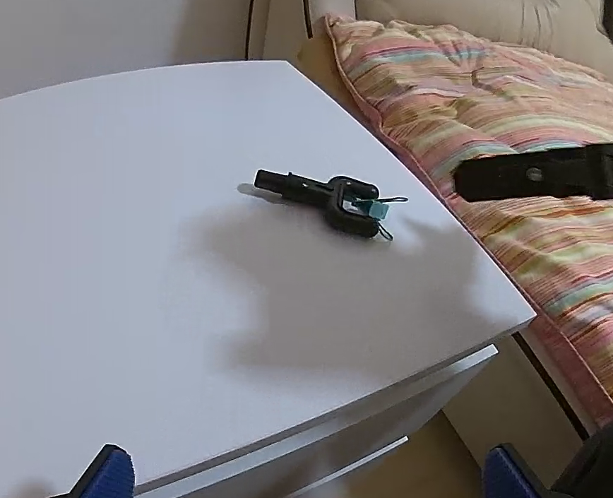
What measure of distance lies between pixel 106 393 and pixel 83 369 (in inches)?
0.70

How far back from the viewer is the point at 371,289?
0.809 feet

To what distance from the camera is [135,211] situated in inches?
9.96

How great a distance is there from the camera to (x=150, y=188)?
27.0 centimetres

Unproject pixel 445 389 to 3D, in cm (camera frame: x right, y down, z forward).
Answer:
(10.6, 10.3, 30.2)

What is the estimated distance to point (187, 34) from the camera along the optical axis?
0.895 meters

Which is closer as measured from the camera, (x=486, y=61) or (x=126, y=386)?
(x=126, y=386)

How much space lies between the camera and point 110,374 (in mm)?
175

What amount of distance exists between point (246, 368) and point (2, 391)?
0.118 meters

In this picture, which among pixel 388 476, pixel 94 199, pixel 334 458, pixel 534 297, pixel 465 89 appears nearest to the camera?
pixel 94 199

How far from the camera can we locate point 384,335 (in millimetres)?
225

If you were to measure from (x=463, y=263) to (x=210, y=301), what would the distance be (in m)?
0.171

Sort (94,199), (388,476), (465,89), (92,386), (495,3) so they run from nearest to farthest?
(92,386), (94,199), (388,476), (465,89), (495,3)

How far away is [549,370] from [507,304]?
249 mm

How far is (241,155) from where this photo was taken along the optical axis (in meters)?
0.317

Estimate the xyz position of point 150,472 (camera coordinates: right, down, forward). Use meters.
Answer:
(-0.063, 0.086, 0.148)

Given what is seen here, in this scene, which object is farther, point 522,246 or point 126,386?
point 522,246

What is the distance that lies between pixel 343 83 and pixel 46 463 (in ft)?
2.227

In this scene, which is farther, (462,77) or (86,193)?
(462,77)

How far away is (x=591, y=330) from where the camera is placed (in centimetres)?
39.8

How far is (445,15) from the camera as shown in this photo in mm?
776

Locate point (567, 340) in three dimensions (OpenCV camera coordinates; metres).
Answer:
(0.291, 0.090, 0.413)

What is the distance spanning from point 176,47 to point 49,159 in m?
0.756
